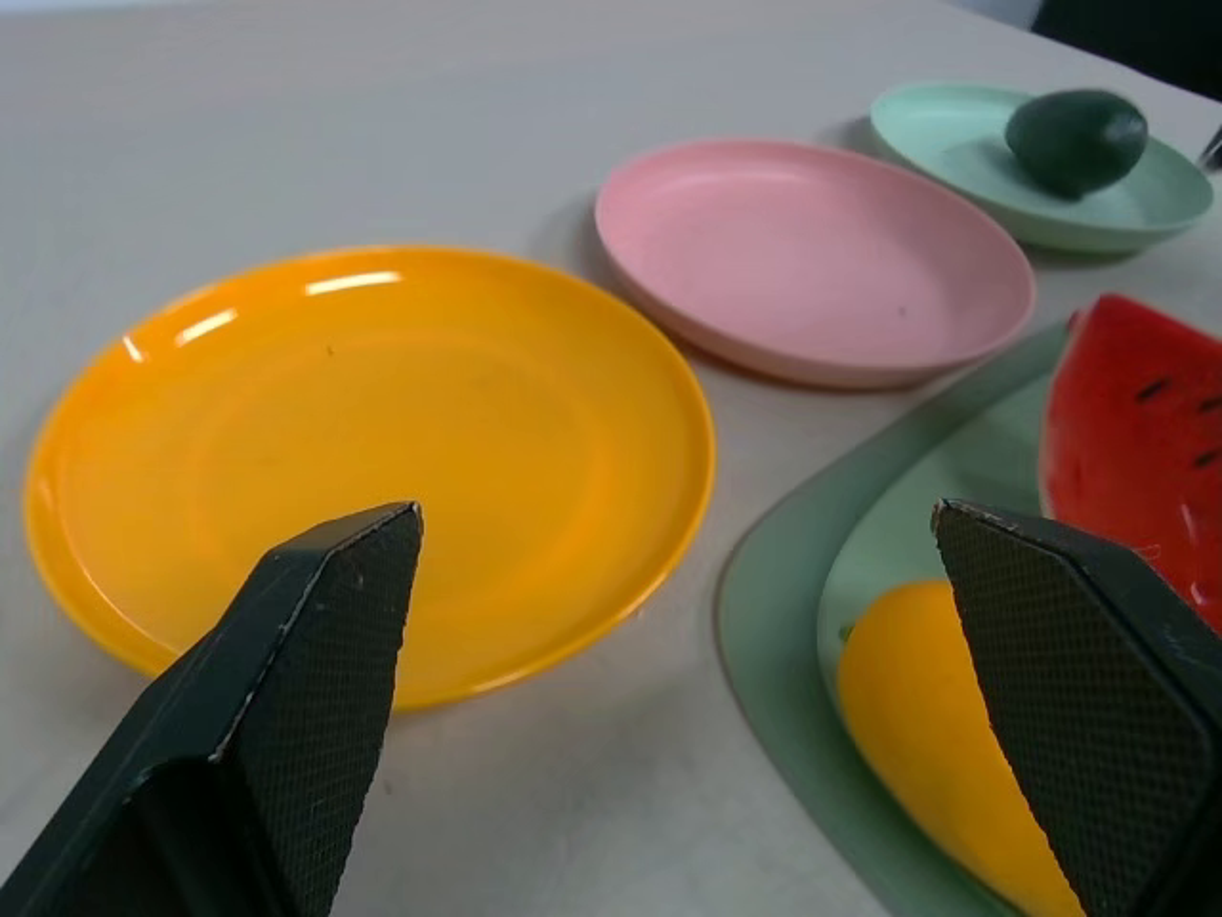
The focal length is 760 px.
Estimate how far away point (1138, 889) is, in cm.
6.4
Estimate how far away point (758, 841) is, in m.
0.17
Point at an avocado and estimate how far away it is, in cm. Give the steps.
Pixel: (1075, 138)
Opposite edges: (1056, 92), (1104, 188)
Size in the image = √((1104 − 1056)² + (188 − 92)²) = 107 px
Physical size ≈ 6.3 cm
Depth = focal length × physical size ÷ size in the image = 760 × 6.3 ÷ 107 = 44.7 cm
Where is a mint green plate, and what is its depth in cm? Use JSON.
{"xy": [953, 142], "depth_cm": 46.5}
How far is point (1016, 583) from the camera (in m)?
0.08
